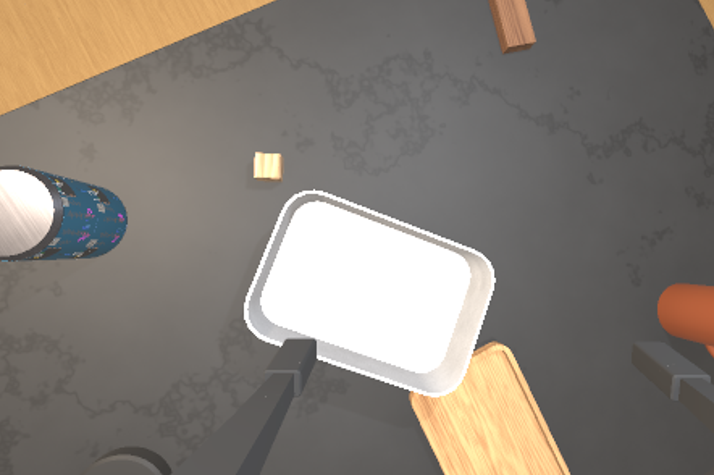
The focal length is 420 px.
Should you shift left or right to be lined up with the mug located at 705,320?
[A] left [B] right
B
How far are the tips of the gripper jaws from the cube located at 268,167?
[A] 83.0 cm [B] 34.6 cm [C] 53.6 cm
B
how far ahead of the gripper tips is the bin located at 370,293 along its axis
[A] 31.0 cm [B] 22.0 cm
A
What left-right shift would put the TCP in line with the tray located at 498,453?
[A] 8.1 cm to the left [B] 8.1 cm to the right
B
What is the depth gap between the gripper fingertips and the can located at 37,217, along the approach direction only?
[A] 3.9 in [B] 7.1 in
B
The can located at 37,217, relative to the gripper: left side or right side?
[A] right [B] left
B
